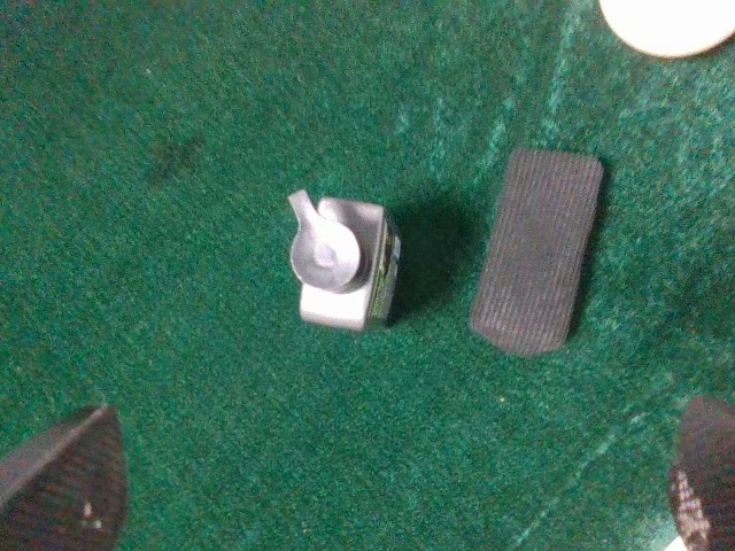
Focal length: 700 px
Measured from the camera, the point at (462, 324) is 44 cm away.
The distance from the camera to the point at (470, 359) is 44 cm.
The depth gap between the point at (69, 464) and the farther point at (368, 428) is 35 cm.
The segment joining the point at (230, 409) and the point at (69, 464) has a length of 37 cm.
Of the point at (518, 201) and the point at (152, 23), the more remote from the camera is the point at (152, 23).
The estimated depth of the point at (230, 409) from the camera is 46 cm.
